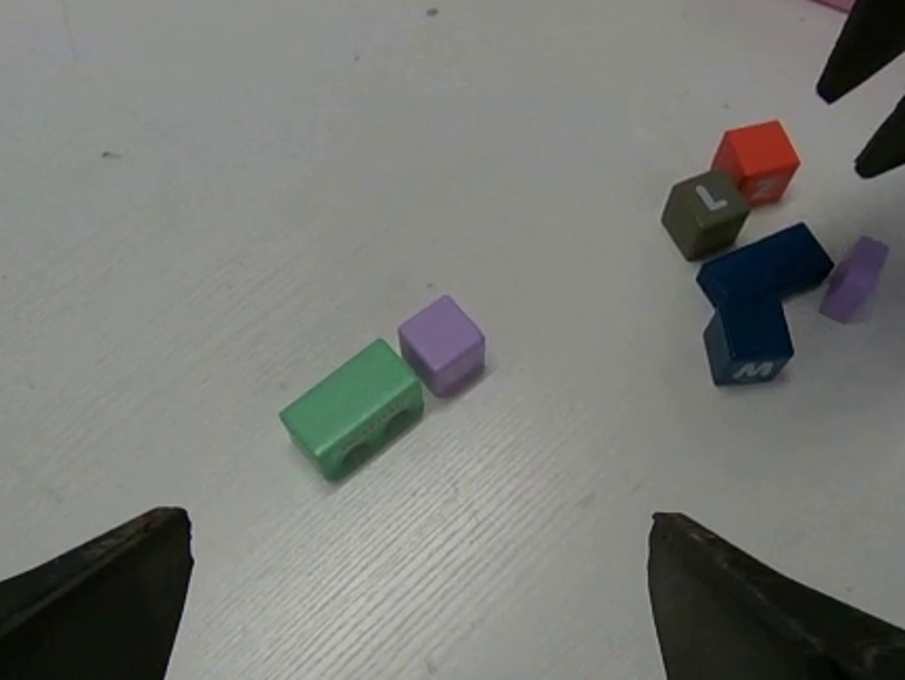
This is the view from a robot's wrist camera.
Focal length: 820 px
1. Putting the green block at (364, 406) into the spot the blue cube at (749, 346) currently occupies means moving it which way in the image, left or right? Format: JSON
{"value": "right"}
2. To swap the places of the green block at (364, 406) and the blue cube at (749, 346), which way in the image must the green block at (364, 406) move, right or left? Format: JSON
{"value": "right"}
